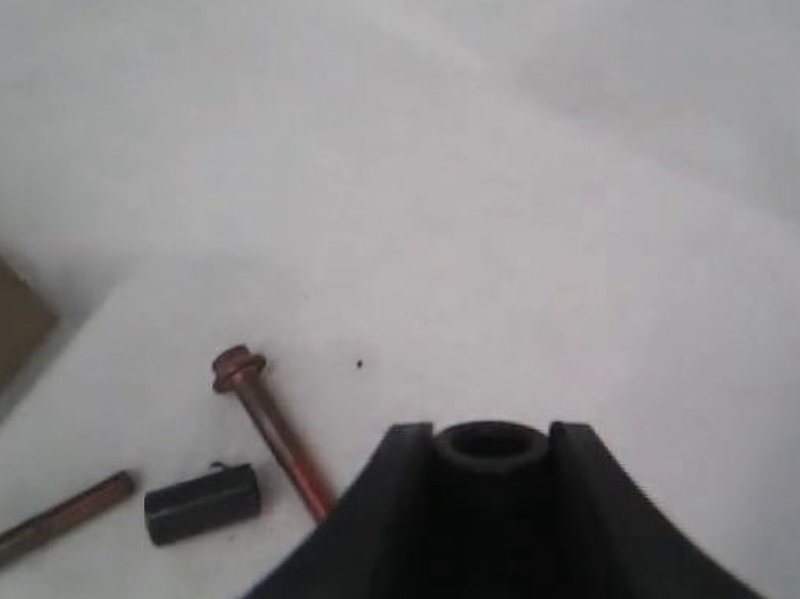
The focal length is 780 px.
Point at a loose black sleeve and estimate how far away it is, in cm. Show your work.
Position in the image: (205, 501)
Endpoints: (193, 479), (210, 530)
Size in the image = √((210 − 193)² + (530 − 479)²) = 54 px
Physical size ≈ 1.7 cm
Depth = focal length × physical size ÷ size in the image = 780 × 1.7 ÷ 54 = 24.6 cm
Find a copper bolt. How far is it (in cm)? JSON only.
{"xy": [270, 422], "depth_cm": 26.9}
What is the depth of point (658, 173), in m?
0.340
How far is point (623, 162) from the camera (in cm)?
34.1
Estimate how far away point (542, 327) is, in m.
0.305
